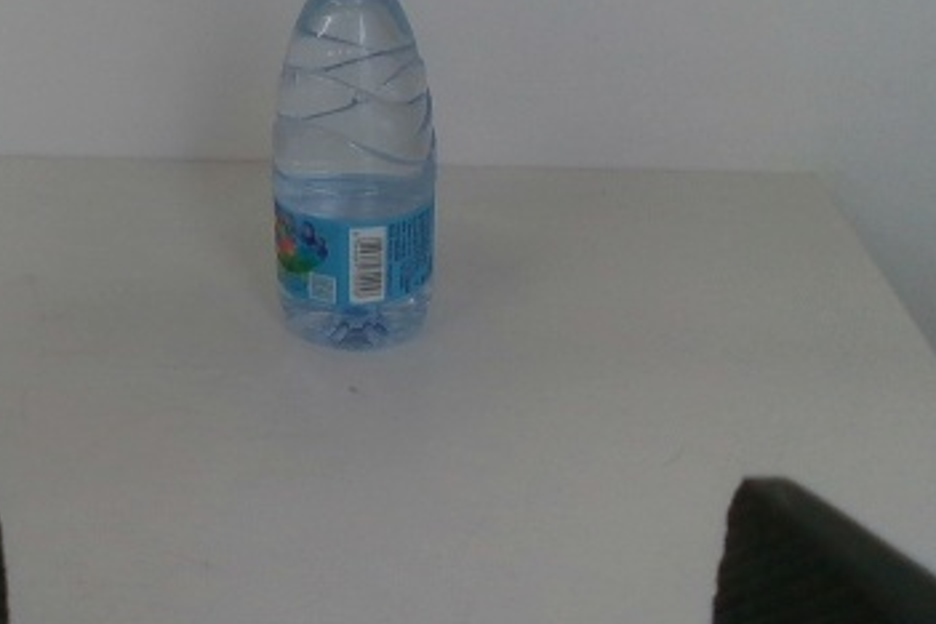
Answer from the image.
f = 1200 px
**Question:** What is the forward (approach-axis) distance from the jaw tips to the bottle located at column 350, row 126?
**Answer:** 33.8 cm along the approach axis.

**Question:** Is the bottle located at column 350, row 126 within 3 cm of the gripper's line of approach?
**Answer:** No

